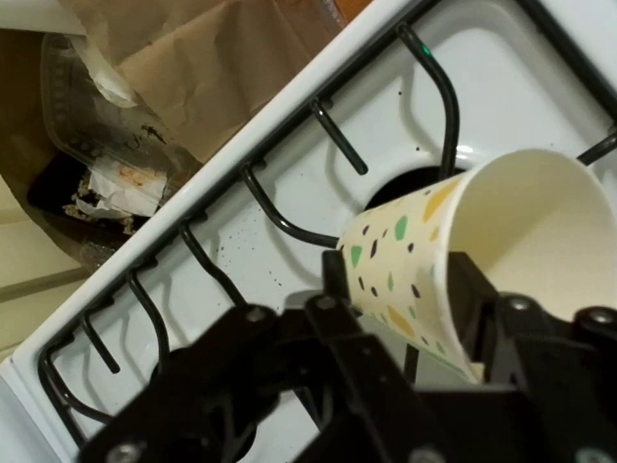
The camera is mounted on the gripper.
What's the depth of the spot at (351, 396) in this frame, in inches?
3.4 in
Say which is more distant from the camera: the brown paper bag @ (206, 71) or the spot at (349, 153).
The brown paper bag @ (206, 71)
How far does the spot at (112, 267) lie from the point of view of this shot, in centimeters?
36.4 cm
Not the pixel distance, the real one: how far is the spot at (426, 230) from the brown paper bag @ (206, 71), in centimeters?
36.6 cm
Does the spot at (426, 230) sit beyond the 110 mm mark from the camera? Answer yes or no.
Yes
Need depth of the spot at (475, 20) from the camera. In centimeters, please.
26.0 cm
